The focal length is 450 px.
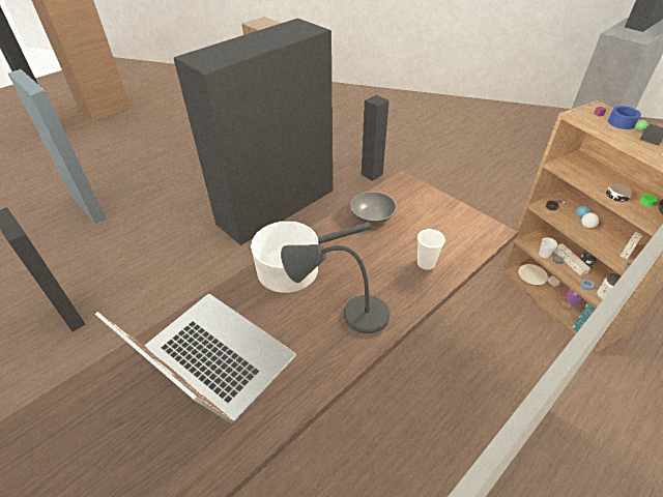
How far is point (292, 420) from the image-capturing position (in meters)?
1.08

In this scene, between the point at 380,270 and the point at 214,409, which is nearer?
the point at 214,409

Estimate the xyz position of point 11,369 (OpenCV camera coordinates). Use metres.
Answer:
(-1.472, 0.556, 2.073)

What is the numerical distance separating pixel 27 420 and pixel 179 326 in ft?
1.33

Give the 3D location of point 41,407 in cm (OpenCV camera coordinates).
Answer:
(-71.5, 39.3, 111.1)

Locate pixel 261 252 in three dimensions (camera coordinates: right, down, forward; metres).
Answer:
(-0.224, 0.012, 1.441)

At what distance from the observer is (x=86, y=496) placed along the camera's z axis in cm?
96.6

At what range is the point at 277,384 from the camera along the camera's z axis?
3.768 feet

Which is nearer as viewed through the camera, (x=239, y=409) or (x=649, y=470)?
(x=239, y=409)

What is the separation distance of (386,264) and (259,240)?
16.22 inches

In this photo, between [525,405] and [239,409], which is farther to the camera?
[239,409]

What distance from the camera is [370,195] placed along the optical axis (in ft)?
5.37

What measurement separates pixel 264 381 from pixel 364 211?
734 millimetres

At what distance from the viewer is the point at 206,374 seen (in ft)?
3.80

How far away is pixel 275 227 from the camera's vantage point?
1.43 metres

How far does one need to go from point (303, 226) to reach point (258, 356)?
1.421ft

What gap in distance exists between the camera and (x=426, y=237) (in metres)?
1.41

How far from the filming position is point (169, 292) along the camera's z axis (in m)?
2.39

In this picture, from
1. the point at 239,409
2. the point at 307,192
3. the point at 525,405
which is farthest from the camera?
the point at 307,192

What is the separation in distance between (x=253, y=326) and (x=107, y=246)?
5.840ft

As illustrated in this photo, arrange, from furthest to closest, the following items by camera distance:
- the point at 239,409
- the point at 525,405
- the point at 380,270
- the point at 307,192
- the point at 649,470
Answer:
the point at 307,192
the point at 649,470
the point at 380,270
the point at 239,409
the point at 525,405

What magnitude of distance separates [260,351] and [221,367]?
0.11 meters

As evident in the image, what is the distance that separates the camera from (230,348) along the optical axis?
121.3cm
